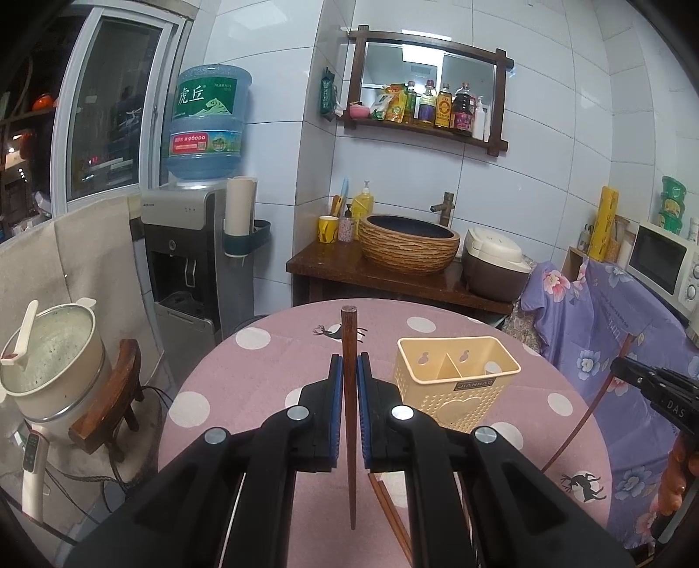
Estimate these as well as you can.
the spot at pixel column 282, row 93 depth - 27.7 inches
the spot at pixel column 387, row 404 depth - 3.3 inches
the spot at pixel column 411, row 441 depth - 2.5 inches
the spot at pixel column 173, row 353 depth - 35.6 inches
